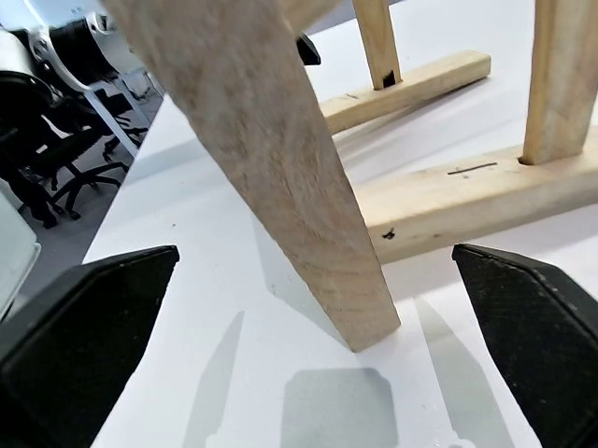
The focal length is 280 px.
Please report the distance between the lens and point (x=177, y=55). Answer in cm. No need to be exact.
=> 5cm
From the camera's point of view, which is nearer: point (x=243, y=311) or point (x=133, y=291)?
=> point (x=133, y=291)
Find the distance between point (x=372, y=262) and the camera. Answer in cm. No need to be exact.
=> 10cm
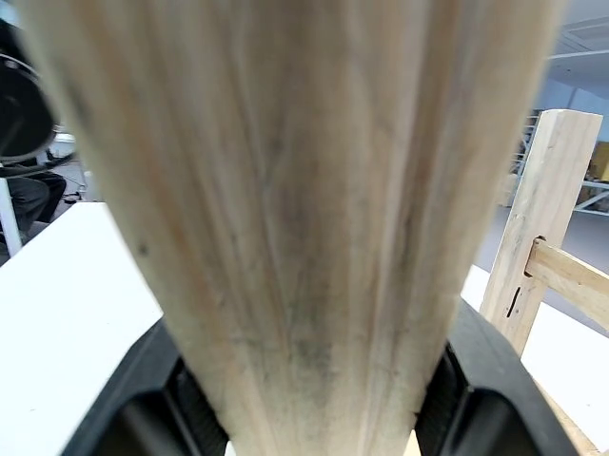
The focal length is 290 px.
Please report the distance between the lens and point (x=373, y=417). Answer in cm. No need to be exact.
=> 7cm
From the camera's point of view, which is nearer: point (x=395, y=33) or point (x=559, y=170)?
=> point (x=395, y=33)
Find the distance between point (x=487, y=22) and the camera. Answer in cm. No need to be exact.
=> 3cm
